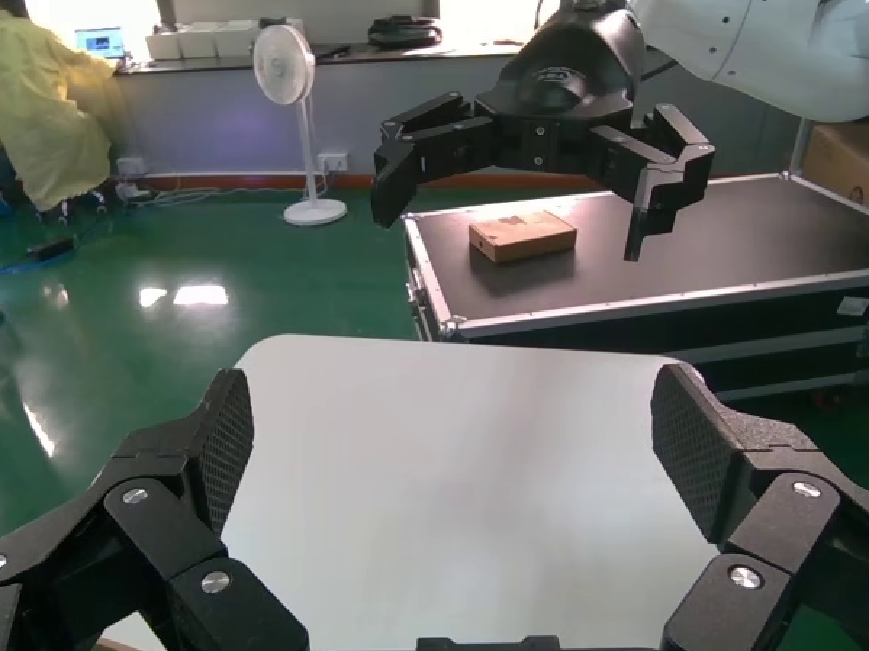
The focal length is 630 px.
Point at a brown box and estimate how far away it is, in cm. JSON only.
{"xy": [509, 238], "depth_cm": 156.6}
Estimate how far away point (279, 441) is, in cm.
70.2
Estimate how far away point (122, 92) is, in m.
3.32
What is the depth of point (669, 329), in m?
1.42
